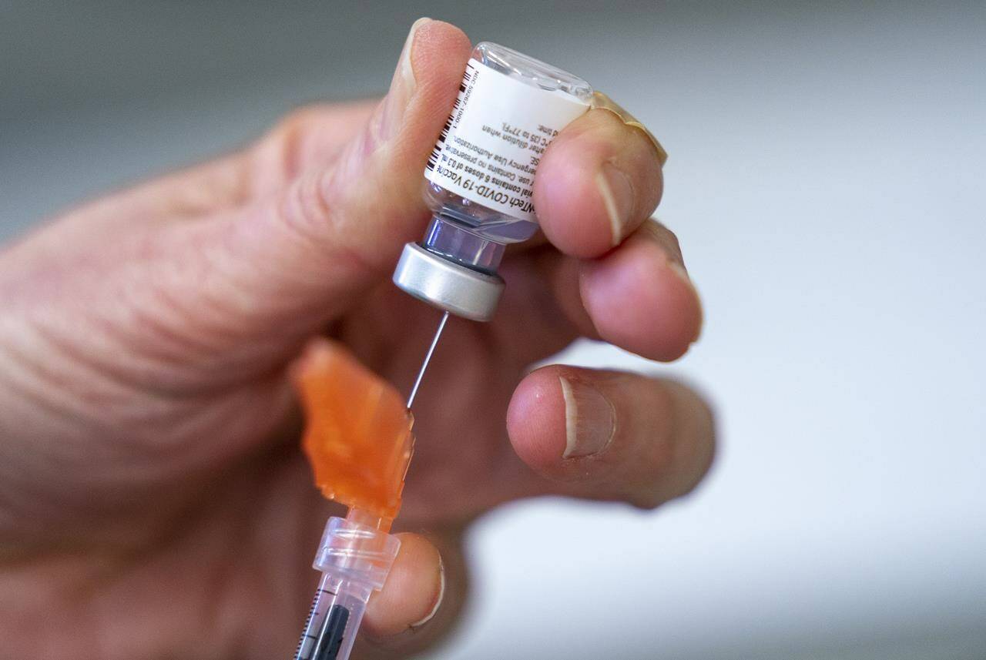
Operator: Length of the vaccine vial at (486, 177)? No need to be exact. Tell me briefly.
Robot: It's about 3 centimeters long.
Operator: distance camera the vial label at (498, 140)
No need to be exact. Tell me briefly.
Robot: Its depth is about 16 centimeters.
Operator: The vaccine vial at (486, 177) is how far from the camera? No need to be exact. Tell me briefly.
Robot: Maybe 16 centimeters.
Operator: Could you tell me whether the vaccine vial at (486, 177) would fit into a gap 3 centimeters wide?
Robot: Yes.
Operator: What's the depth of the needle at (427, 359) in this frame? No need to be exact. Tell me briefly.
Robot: I'd estimate 18 centimeters.
